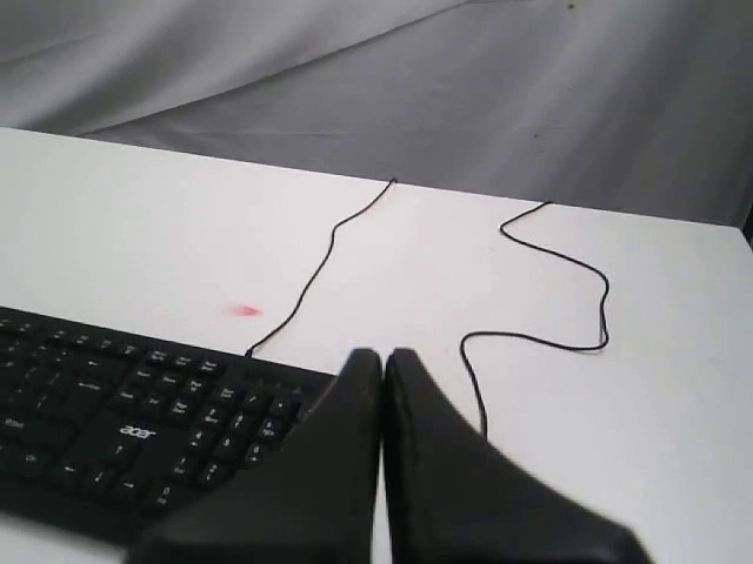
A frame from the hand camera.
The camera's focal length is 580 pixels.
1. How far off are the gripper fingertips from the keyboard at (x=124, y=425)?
Approx. 29.9 cm.
